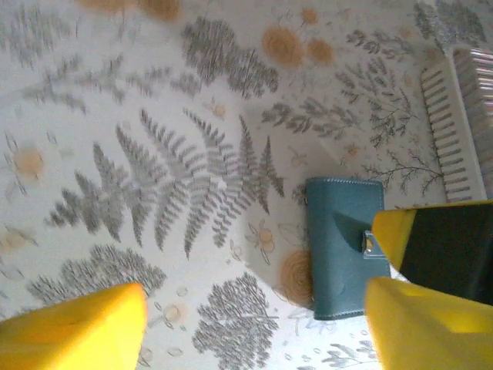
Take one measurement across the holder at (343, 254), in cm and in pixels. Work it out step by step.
Physical size ≈ 10.4 cm
Edges: (342, 178), (354, 316)
Apparent size = √((354 - 342)² + (316 - 178)²) = 139 px
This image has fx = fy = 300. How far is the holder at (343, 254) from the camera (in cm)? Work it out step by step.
Depth = focal length × physical size / apparent size = 300 × 10.4 / 139 = 22.4 cm
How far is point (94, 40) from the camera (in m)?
0.20
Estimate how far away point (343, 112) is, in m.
0.28
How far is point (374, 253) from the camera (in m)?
0.23
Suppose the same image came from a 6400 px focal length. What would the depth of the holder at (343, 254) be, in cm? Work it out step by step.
Depth = focal length × physical size / apparent size = 6400 × 10.4 / 139 = 478.8 cm
